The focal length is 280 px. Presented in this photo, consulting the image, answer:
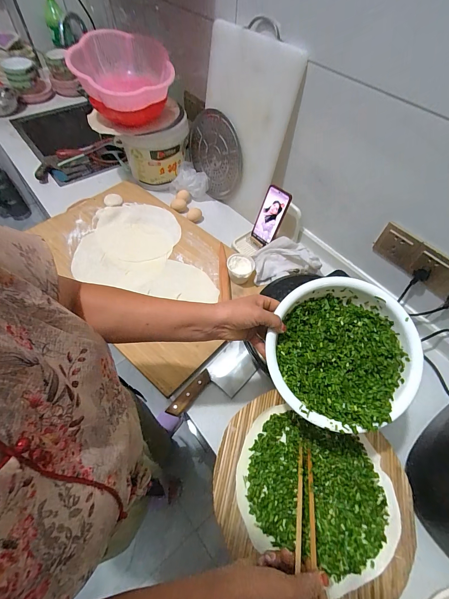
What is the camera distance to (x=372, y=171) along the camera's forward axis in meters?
0.752

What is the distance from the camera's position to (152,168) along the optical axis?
971mm

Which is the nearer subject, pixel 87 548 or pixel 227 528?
pixel 87 548

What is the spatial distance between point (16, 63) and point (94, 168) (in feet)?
2.369

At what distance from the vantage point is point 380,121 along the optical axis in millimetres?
641

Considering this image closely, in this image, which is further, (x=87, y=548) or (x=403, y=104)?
(x=403, y=104)

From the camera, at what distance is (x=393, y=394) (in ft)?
1.351

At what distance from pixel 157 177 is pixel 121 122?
20.0 centimetres

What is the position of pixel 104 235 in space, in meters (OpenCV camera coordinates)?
(-0.371, -0.197, 0.872)

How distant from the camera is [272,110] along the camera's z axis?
783 millimetres

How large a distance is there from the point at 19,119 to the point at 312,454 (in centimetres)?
190.3

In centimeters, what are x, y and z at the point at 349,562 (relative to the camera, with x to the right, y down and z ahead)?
(17.8, 37.7, 40.2)

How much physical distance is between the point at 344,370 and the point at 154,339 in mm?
285

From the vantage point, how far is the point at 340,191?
32.99 inches

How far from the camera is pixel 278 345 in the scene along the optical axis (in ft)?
1.454

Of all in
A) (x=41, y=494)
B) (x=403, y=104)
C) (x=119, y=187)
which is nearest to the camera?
(x=41, y=494)

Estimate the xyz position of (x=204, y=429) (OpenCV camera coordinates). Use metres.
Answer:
(-0.043, 0.276, 0.597)

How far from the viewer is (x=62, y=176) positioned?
1.085 m

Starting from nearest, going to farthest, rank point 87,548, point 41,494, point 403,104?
point 41,494, point 87,548, point 403,104

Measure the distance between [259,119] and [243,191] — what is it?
214mm

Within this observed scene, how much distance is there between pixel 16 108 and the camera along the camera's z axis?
4.600 ft

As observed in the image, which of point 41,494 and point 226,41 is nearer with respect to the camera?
point 41,494

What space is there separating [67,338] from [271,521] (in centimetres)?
39.8
